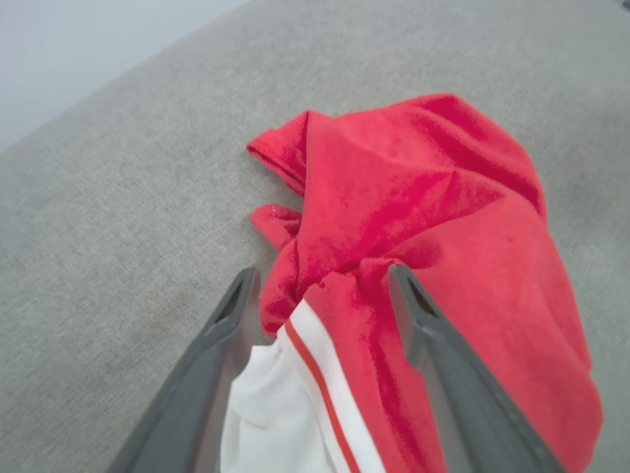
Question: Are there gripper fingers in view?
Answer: Yes, two dark gripper fingers are in view.

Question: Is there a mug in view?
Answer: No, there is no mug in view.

Question: Looking at this photo, what's the depth of the spot at pixel (x=109, y=39), in centimetres?
Answer: About 37.8 centimeters.

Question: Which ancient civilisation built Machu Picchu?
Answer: The Inca

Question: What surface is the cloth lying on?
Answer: It is lying on a plain grey surface.

Question: Work out how far the spot at pixel (x=300, y=170) is from the garment seen at (x=433, y=197). Use centimetres.
Answer: About 8.3 centimeters.

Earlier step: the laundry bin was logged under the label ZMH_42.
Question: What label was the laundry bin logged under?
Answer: The laundry bin was logged under the label ZMH_42.

Question: does the garment seen at (x=433, y=197) sit further than 11 centimeters away from the lens
Reply YES or NO.
Answer: YES.

